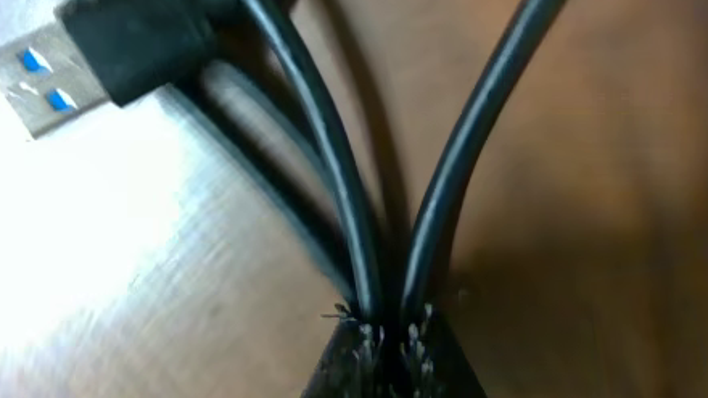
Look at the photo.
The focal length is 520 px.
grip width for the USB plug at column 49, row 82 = 1.7 cm
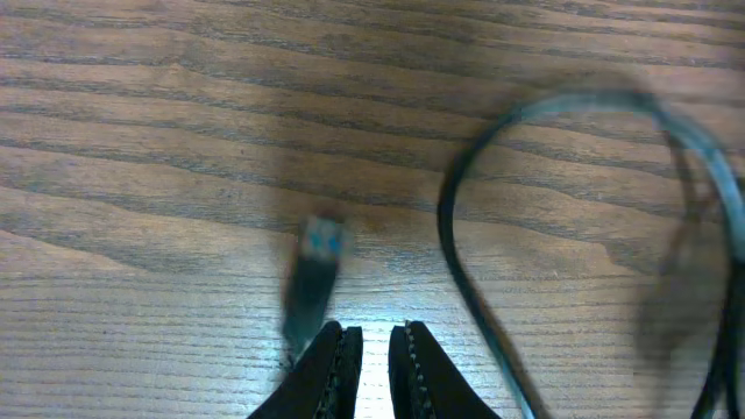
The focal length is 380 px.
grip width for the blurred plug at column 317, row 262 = 1.6 cm
